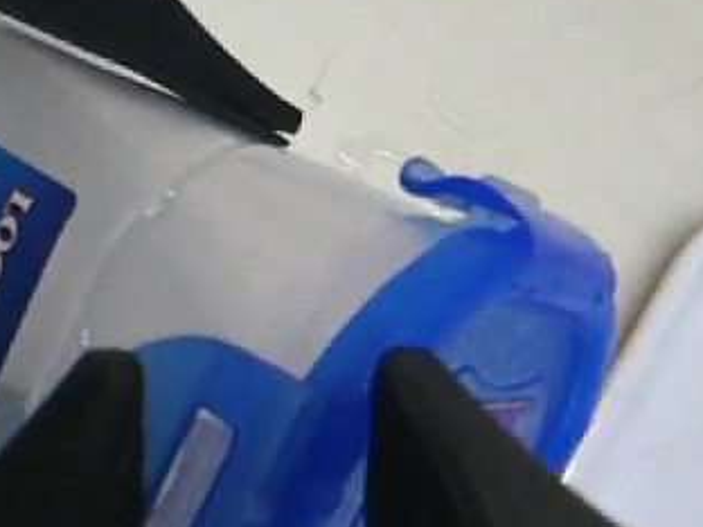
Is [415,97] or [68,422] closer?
[68,422]

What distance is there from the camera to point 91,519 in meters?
0.085

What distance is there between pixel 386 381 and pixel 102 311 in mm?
41

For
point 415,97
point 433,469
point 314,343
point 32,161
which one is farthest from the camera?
point 415,97

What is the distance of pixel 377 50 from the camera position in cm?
29.6

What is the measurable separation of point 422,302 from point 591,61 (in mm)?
215

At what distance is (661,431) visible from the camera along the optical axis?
331 millimetres

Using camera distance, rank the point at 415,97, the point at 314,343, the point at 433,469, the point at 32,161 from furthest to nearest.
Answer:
the point at 415,97, the point at 32,161, the point at 314,343, the point at 433,469

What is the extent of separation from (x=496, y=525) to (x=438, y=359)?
42 mm

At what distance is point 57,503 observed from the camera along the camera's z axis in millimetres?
83

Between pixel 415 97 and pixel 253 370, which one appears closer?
pixel 253 370

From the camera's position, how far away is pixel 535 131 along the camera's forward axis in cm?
31.3

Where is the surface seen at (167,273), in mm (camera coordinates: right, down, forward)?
(-22, 1, 130)

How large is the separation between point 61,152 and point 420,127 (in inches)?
6.67

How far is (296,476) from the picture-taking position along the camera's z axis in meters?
0.117

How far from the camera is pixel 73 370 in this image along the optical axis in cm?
10.9

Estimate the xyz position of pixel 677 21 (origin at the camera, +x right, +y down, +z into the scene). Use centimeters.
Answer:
(9.2, -6.9, 32.7)

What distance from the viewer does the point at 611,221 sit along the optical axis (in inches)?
12.72

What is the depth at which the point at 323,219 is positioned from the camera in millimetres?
130

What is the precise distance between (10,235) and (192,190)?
2.6cm

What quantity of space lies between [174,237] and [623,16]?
222 mm

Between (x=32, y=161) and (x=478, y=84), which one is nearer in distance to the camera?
(x=32, y=161)

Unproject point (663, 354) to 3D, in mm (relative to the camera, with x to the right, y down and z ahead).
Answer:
(87, 25, 329)
